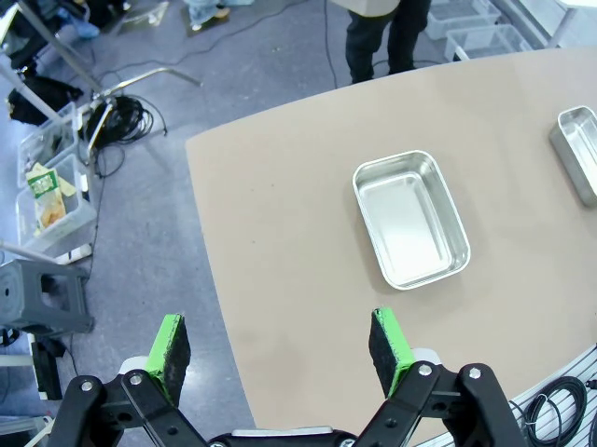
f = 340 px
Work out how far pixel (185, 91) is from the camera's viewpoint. 1.66 m.
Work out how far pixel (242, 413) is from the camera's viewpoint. 1.22 m.
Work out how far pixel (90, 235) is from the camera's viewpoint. 1.53 m.
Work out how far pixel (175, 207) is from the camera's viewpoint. 1.51 m.
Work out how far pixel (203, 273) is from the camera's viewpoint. 1.40 m.
